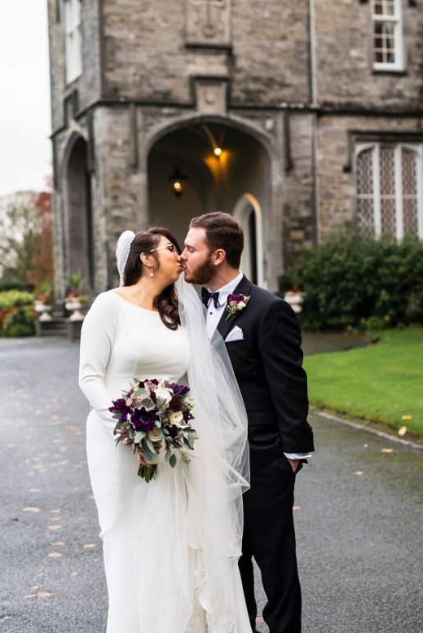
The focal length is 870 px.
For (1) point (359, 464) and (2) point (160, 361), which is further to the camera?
(1) point (359, 464)

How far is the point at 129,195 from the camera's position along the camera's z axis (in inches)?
844

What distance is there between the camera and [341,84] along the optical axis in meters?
23.2

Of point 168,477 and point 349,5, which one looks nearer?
point 168,477

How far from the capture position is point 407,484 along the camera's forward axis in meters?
7.05

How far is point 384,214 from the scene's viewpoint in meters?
23.7

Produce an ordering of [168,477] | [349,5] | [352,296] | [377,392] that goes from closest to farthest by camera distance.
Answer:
[168,477], [377,392], [352,296], [349,5]

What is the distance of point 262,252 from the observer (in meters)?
24.1

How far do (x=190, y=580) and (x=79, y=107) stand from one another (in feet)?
69.2

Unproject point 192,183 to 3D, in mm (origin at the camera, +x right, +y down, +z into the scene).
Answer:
(-601, -4240, 27885)

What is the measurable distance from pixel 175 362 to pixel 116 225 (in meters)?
17.8

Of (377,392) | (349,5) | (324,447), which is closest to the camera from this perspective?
(324,447)

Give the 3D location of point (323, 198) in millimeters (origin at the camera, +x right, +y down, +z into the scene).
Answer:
(2927, -3073, 22784)

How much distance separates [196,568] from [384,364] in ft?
33.5

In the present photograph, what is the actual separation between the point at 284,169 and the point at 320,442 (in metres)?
14.5

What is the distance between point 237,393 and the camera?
3.81m

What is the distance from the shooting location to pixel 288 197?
2248 cm

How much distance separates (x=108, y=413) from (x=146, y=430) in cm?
23

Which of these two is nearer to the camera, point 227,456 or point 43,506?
point 227,456

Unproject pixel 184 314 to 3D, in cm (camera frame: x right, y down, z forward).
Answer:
(-12, -1, 389)

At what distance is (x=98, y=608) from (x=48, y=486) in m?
2.89

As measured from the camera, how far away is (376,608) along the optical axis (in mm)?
4504

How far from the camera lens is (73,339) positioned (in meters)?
22.1
